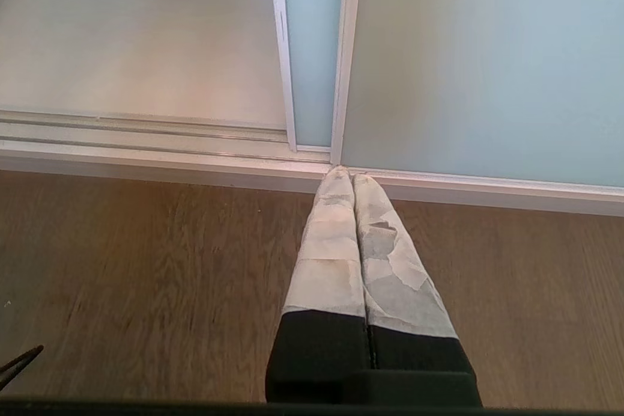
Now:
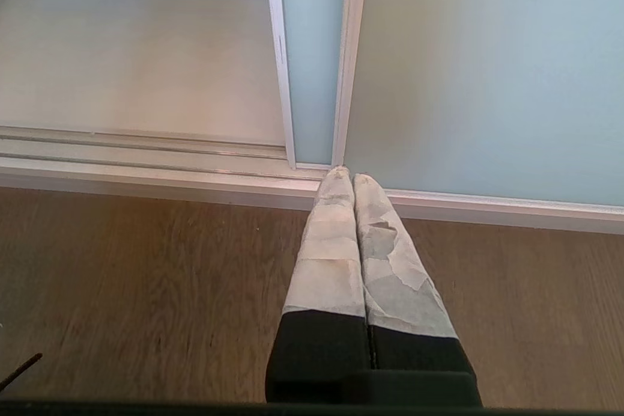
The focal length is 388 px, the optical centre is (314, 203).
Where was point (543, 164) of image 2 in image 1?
[536, 142]
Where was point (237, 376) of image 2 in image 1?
[239, 350]
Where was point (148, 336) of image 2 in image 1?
[152, 313]
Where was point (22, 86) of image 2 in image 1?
[28, 72]
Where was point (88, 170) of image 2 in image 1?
[93, 153]
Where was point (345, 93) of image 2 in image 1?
[343, 70]
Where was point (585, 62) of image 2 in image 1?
[574, 36]
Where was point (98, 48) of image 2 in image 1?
[102, 35]
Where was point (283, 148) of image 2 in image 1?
[284, 131]
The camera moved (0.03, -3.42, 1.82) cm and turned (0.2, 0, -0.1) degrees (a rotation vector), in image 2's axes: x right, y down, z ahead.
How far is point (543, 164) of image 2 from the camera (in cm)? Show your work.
Same point in image 1: (536, 142)
Lens distortion: small
Corrected for the turn = (536, 142) rotated by (-0.2, 0, 0.1) degrees = (536, 144)
Disparity in y = 144 - 164 = -20 px
Pixels from centre = 144 - 203 = -59 px
Depth = (focal length * move down - pixels from centre * move ahead) / disparity = (388 * (-3.42) - (-59) * 1.82) / (-20) = (-1326.96 - (-107.38)) / (-20) = -1219.58 / (-20) = 61.0 cm
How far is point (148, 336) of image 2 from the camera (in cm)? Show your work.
Same point in image 1: (152, 313)
Lens distortion: small
Corrected for the turn = (152, 313) rotated by (-0.2, 0, 0.1) degrees = (152, 314)
Disparity in y = 314 - 336 = -22 px
Pixels from centre = 314 - 203 = 111 px
Depth = (focal length * move down - pixels from centre * move ahead) / disparity = (388 * (-3.42) - 111 * 1.82) / (-22) = (-1326.96 - 202.02) / (-22) = -1528.98 / (-22) = 69.5 cm
